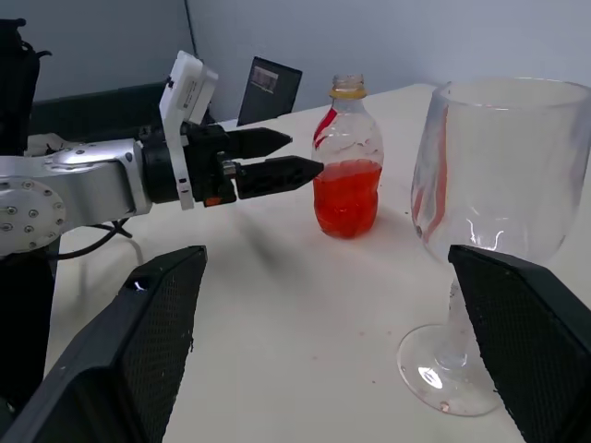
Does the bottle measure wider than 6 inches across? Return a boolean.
false
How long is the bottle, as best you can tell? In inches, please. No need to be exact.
approx. 6 inches
